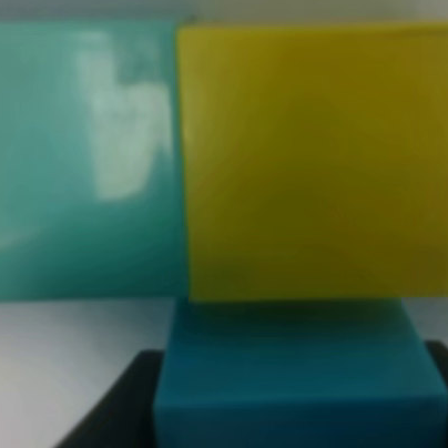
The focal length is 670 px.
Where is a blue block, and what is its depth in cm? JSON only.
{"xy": [307, 388], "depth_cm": 10.9}
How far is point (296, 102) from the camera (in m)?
0.101
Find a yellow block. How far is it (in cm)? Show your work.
Position in the image: (327, 133)
Endpoints: (326, 27), (330, 298)
Span in the image = sqrt((330 - 326)^2 + (298 - 27)^2) = 271 px
Physical span ≈ 4.2 cm
Depth = focal length * physical span / span in the image = 670 * 4.2 / 271 = 10.4 cm
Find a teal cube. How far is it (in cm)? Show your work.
Position in the image: (43, 186)
Endpoints: (39, 24), (47, 298)
Span in the image = sqrt((47 - 39)^2 + (298 - 24)^2) = 274 px
Physical span ≈ 4.2 cm
Depth = focal length * physical span / span in the image = 670 * 4.2 / 274 = 10.3 cm
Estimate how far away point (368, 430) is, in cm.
10.9
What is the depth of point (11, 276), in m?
0.107
